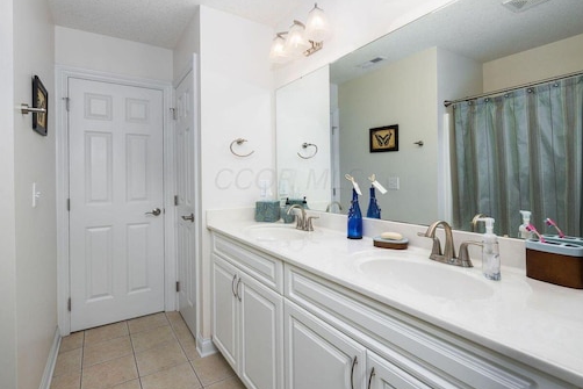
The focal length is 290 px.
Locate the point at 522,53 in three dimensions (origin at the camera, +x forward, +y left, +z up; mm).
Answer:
(1002, -802, 493)

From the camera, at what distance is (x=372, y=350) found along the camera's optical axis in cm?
88

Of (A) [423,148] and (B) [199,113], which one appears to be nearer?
(A) [423,148]

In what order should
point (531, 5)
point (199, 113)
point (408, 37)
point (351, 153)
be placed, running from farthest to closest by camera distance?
point (199, 113), point (351, 153), point (408, 37), point (531, 5)

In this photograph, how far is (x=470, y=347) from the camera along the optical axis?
2.16ft

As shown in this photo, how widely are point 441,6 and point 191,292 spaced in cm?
237

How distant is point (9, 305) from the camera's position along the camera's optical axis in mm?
1170

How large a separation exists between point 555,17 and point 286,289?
1.35m

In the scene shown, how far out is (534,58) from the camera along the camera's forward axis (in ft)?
3.20

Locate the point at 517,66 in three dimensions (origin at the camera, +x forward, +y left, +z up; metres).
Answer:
(1.02, -0.80, 0.45)

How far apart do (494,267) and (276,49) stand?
178 centimetres

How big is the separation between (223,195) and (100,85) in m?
1.47

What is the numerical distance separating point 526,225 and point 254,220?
1.58m

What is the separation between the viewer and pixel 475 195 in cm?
117

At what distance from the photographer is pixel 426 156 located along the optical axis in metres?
1.33

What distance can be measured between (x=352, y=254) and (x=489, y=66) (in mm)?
896

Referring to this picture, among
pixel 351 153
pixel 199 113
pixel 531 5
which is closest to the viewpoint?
pixel 531 5

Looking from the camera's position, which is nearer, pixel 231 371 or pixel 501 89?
pixel 501 89

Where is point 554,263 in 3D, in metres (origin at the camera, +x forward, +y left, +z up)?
(0.88, -0.77, -0.20)

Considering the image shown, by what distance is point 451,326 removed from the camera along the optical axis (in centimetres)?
66

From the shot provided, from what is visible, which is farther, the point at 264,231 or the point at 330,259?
the point at 264,231

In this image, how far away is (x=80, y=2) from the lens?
191cm

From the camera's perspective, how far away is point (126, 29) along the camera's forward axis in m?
2.27
